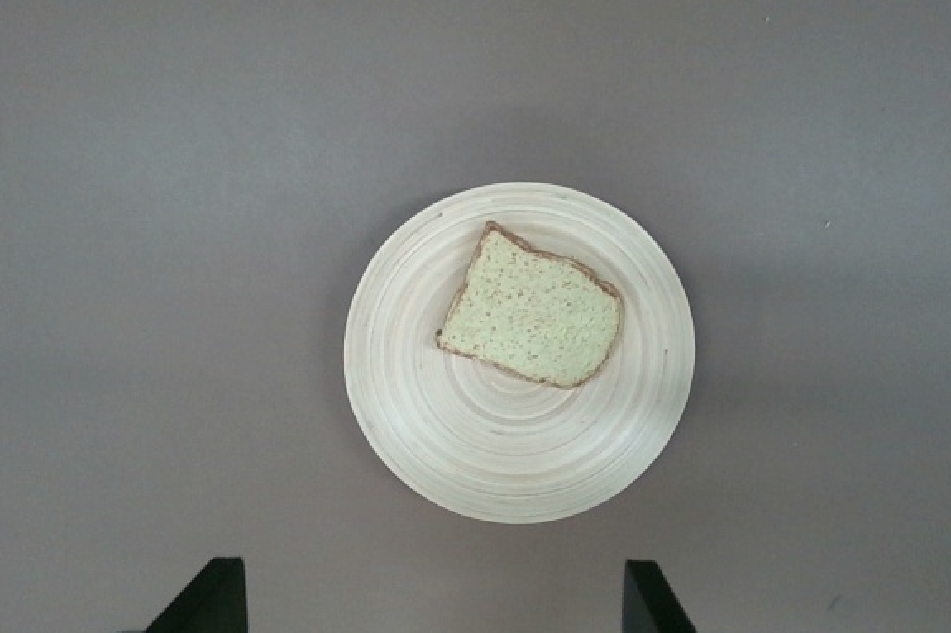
With respect to the bread, the fingertips show up on the left side of the frame.
From the jaws, the plate at 487,450 is off to the right as seen in the photo.
Sliding the bread over to the plate at 487,450 would move it in the image in this vertical direction: down.
